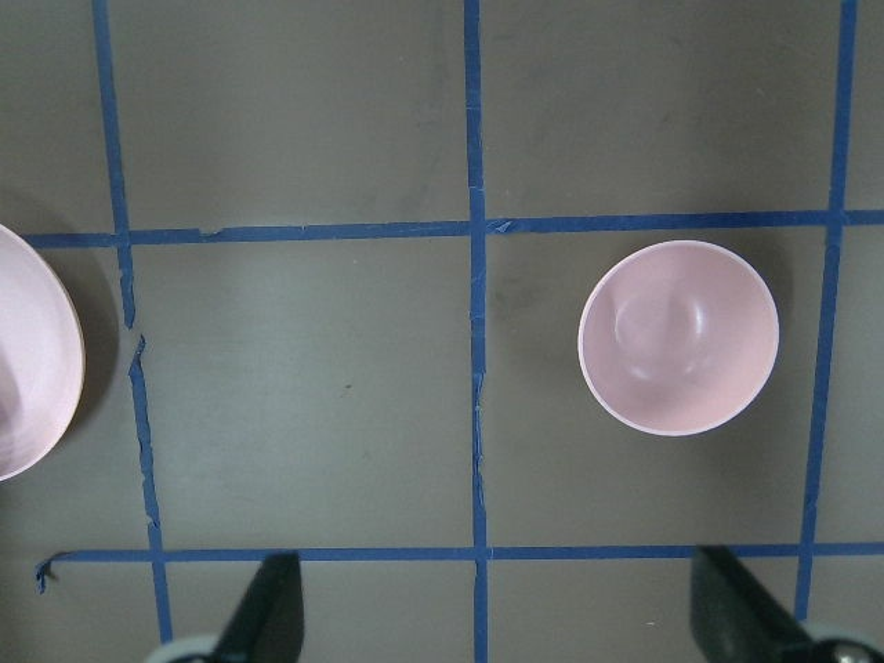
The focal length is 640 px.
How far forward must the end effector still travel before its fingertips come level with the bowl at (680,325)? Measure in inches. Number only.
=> 11
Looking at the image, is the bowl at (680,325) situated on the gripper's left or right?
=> right
